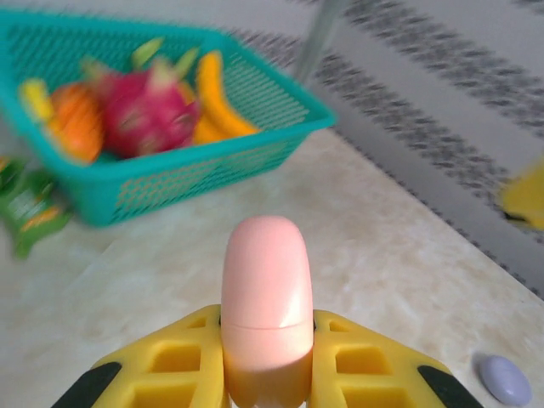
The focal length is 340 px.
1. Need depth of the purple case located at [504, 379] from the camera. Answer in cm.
about 34.2 cm
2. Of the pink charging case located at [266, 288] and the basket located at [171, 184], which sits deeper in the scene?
the basket
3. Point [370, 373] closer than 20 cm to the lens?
yes
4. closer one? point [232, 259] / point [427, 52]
point [232, 259]
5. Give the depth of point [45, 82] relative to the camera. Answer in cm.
about 38.3 cm
